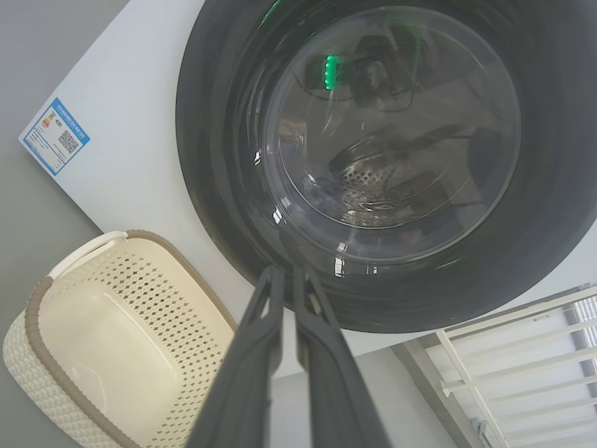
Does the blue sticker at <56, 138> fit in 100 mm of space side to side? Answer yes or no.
Yes
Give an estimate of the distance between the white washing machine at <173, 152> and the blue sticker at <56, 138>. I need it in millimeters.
189
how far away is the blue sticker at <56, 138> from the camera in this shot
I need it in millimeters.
456
